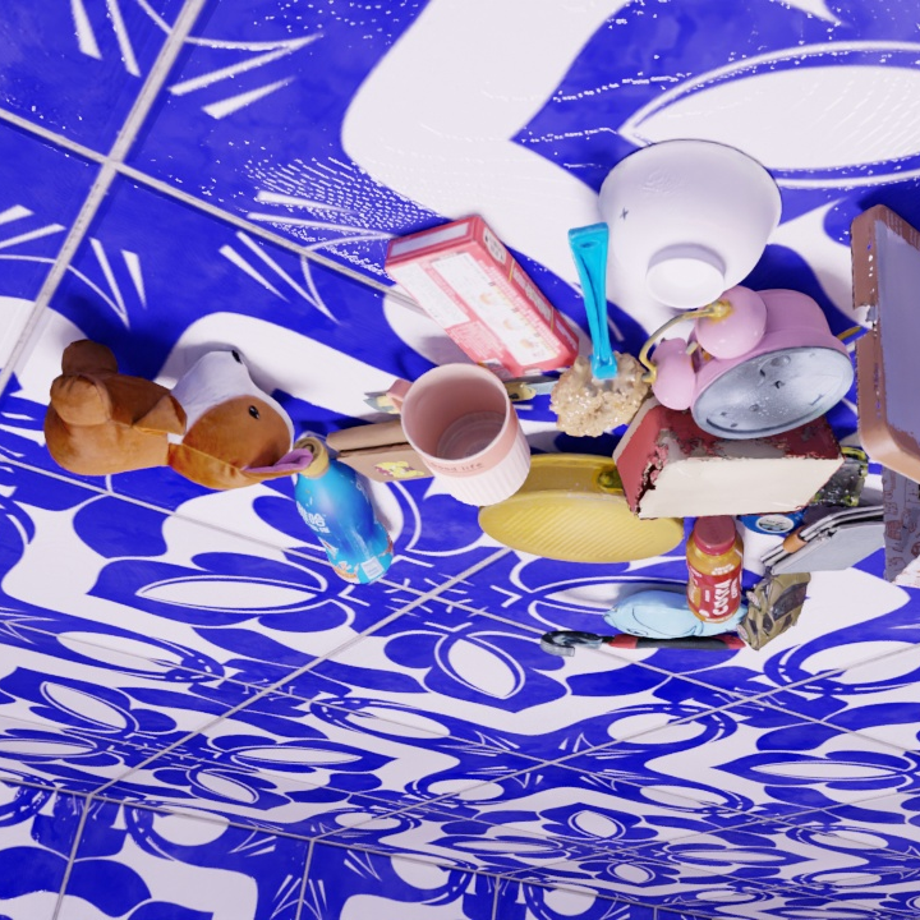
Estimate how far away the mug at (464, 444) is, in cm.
92.8
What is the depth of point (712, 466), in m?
0.881
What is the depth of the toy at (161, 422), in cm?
94.5
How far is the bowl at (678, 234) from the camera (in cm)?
74.4
